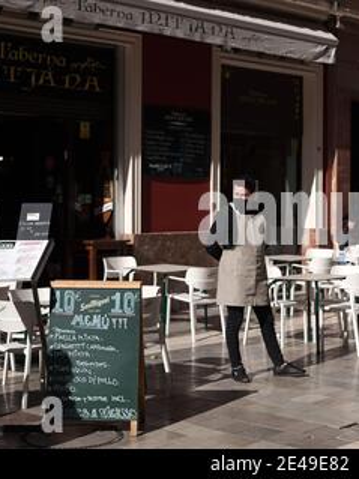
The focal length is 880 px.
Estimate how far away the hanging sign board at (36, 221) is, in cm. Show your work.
Opposite edges: (34, 202), (34, 239)
Real span ≈ 30.7 cm
Apparent span = 239 − 202 = 37 px
Depth = focal length × real span ÷ apparent span = 880 × 30.7 ÷ 37 = 730.2 cm
